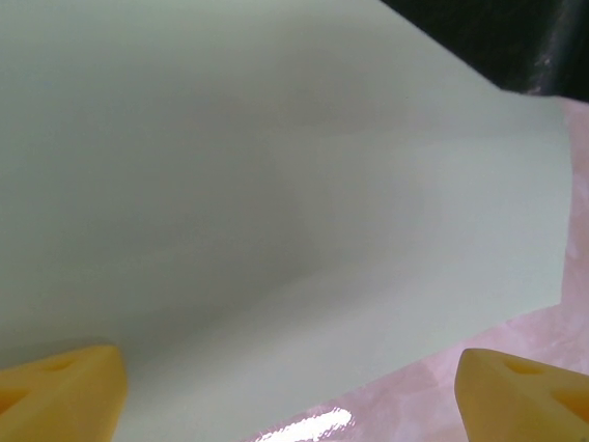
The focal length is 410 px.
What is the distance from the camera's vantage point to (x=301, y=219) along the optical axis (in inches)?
4.51

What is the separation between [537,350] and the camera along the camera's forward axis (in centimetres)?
17.0

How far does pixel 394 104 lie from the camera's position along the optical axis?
0.422ft

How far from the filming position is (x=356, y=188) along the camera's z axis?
0.12 metres

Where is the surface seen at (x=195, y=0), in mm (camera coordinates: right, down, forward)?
(-24, -54, 98)

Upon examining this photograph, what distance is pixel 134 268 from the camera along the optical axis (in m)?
0.09

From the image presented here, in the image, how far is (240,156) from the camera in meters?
0.10

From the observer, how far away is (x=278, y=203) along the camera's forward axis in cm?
11.1

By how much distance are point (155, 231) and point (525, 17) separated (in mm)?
82

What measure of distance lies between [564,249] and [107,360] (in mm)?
182

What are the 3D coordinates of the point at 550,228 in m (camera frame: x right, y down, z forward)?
(0.107, 0.003, 0.171)

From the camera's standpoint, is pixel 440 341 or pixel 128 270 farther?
pixel 440 341

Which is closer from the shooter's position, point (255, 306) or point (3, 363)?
point (3, 363)

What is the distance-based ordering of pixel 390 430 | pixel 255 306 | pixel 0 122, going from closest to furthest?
pixel 0 122
pixel 255 306
pixel 390 430

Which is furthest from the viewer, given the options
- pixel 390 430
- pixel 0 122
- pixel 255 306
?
pixel 390 430

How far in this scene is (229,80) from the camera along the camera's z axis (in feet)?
0.34

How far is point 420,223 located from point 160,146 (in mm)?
86

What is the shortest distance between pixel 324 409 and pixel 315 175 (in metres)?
0.07

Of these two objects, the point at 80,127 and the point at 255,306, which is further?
the point at 255,306

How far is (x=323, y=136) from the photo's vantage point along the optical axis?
4.60 inches

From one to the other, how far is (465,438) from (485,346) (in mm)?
34

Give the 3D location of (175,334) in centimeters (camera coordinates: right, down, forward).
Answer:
(-2.9, 2.8, 9.9)

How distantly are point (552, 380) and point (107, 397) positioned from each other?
88 mm
